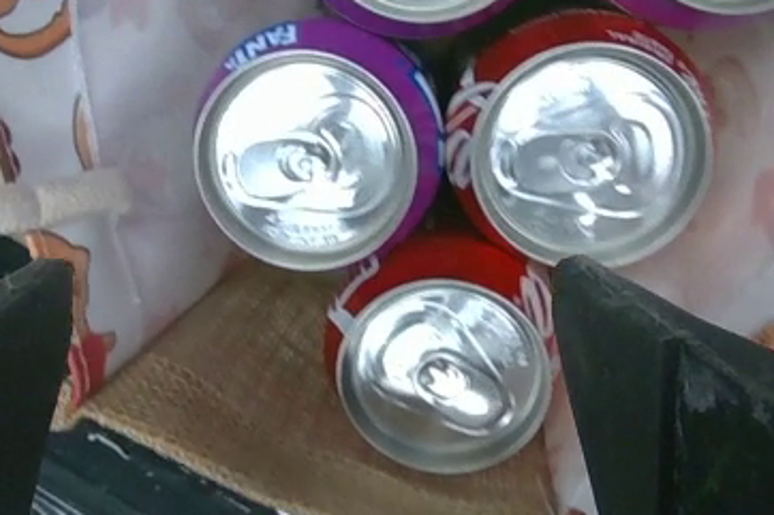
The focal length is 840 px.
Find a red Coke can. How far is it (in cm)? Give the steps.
Location: (439, 338)
Endpoints: (438, 233), (438, 471)
Size in the image = 471 − 233 = 238 px
Physical size ≈ 6.2 cm
Distance = focal length × physical size / size in the image = 840 × 6.2 / 238 = 21.9 cm
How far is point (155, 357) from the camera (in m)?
0.22
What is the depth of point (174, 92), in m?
0.25
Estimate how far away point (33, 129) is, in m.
0.20
